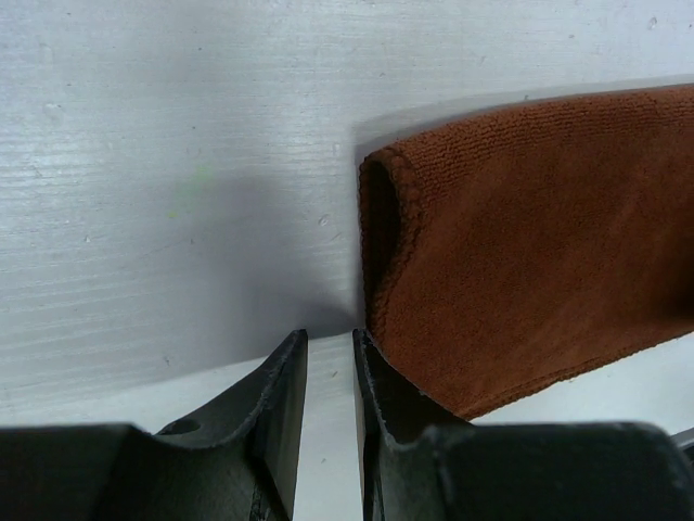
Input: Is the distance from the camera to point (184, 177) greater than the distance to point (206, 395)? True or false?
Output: False
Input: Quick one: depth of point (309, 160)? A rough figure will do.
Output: 12 cm
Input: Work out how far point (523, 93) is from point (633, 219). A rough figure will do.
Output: 9 cm
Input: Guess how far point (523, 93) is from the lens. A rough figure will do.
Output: 13 cm
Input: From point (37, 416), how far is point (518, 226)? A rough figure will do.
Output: 17 cm
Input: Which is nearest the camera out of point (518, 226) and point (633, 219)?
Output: Point (518, 226)
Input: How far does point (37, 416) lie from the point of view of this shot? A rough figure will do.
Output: 13 cm
